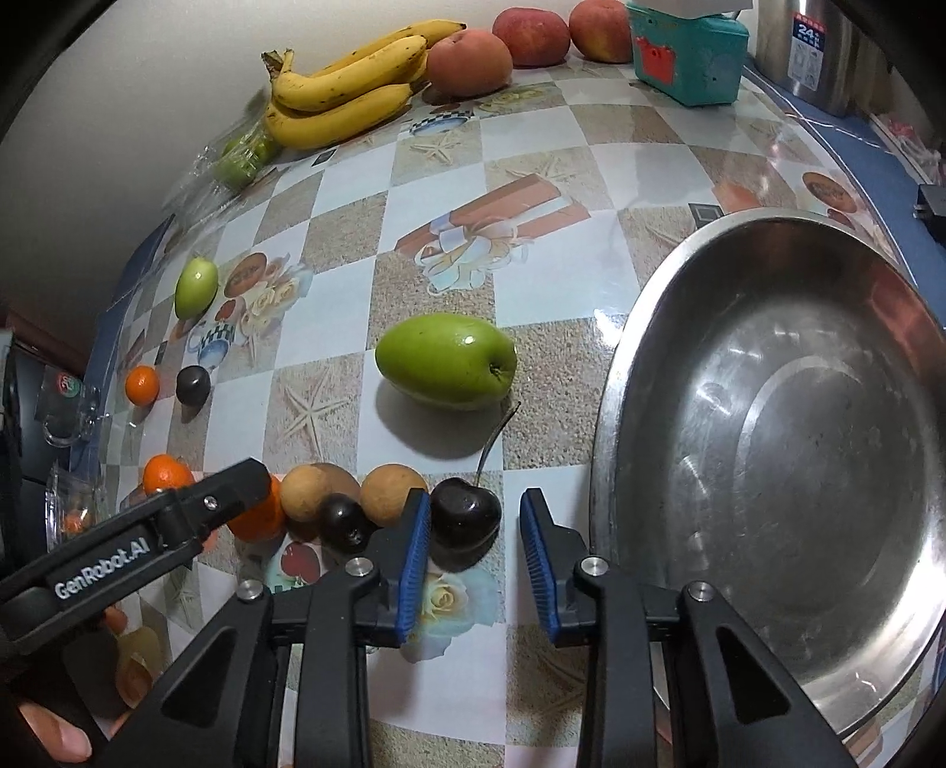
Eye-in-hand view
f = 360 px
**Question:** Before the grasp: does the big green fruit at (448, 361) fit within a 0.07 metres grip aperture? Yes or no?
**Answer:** Yes

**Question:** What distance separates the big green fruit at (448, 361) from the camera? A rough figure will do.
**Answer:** Around 12 centimetres

